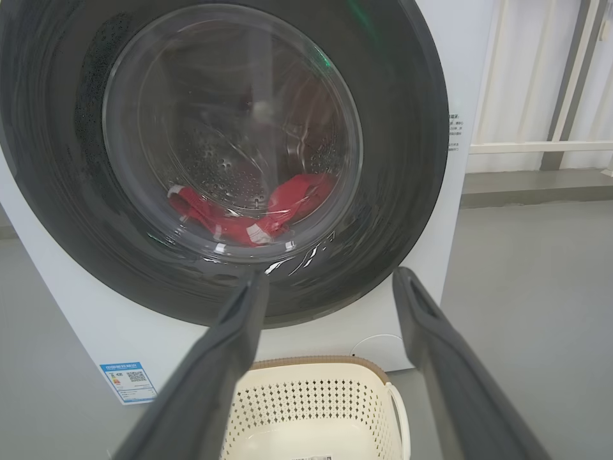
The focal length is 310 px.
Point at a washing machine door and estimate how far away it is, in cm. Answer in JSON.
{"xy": [401, 128], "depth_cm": 37.2}
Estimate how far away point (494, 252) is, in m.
1.034
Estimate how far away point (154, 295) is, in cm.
41.1
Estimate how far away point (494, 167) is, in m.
1.412
